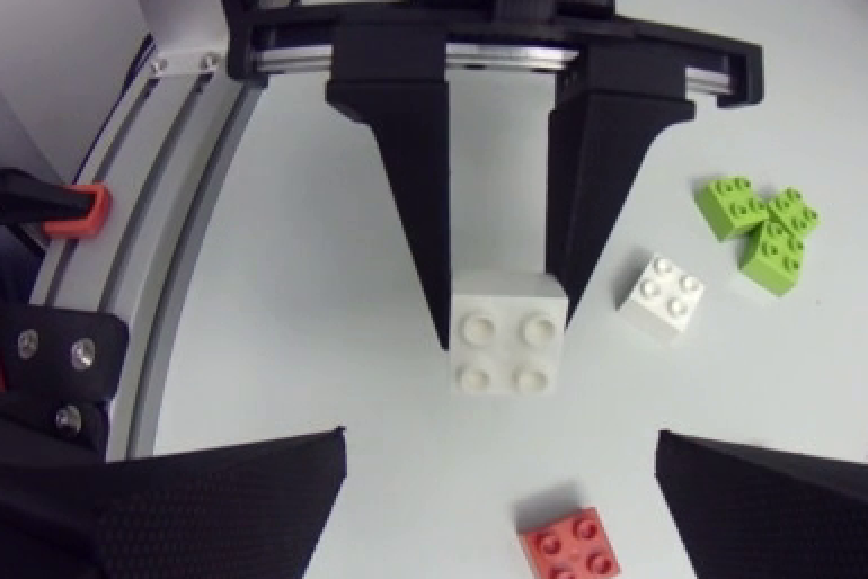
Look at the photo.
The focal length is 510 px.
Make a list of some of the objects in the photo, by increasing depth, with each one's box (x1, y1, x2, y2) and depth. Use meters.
1. green toy brick: [739, 221, 803, 295], 0.257 m
2. lime green toy brick: [694, 178, 769, 241], 0.267 m
3. lime green toy brick: [767, 187, 818, 237], 0.273 m

